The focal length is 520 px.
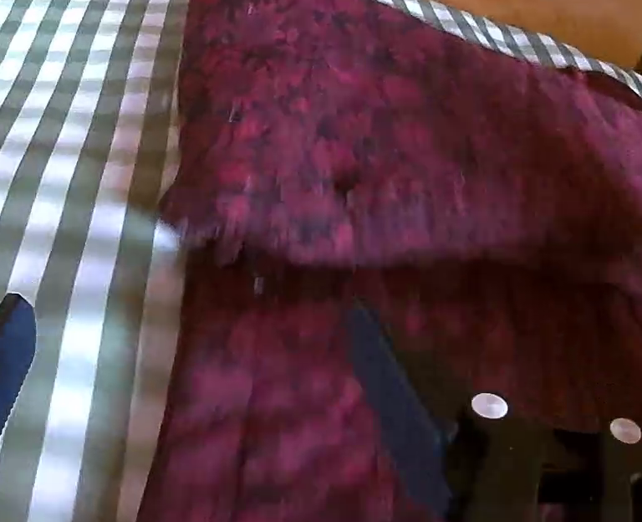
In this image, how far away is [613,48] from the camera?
484 millimetres

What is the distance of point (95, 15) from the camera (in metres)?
0.301

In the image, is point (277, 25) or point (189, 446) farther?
point (277, 25)

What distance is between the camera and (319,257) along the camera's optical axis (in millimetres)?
193

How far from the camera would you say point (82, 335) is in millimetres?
179

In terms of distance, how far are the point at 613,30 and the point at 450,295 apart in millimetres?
460

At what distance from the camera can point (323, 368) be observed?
17.7 cm

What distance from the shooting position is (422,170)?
0.206 m

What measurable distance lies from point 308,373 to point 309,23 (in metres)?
0.164

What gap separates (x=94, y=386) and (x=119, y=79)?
0.614 ft

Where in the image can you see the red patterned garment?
(444, 200)

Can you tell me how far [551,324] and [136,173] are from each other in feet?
0.674

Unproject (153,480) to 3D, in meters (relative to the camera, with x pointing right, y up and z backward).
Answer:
(-0.048, -0.070, -0.145)

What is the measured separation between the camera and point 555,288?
8.81 inches

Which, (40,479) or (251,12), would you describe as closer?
(40,479)

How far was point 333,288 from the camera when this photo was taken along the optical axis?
0.648 ft

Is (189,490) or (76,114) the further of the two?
(76,114)

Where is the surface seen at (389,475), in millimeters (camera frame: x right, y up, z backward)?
(25, -70, -159)
